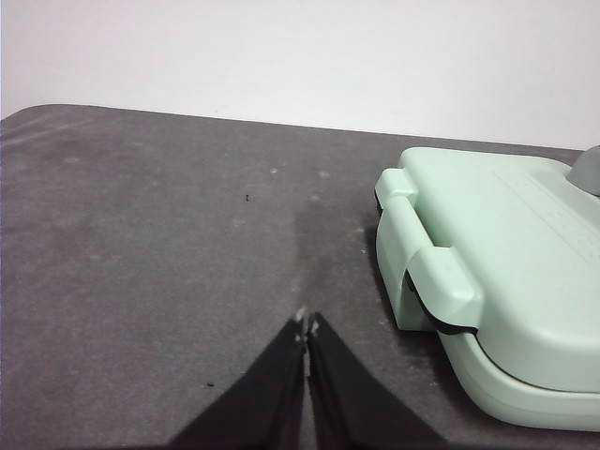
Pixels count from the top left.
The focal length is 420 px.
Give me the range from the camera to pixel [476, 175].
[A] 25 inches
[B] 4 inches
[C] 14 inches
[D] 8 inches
C
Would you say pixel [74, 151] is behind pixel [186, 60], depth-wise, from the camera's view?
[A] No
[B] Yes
A
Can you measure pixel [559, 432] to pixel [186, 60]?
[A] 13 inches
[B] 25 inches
B
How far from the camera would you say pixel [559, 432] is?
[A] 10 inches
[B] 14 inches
A
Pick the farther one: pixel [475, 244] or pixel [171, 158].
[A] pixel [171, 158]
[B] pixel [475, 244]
A
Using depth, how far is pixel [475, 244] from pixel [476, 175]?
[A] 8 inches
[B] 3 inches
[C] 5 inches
C
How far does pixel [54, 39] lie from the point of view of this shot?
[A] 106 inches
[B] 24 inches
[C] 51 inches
B
